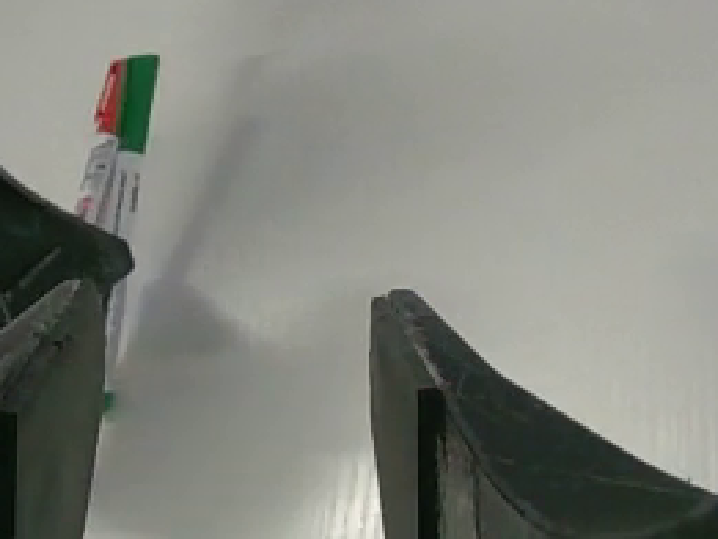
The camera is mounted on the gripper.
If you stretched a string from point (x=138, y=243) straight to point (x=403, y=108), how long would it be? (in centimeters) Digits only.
12.1
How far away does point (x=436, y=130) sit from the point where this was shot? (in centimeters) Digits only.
39.8
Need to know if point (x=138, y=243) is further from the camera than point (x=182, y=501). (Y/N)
Y
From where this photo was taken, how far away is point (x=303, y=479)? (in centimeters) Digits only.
36.0
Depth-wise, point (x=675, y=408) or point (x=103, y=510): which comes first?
point (x=675, y=408)
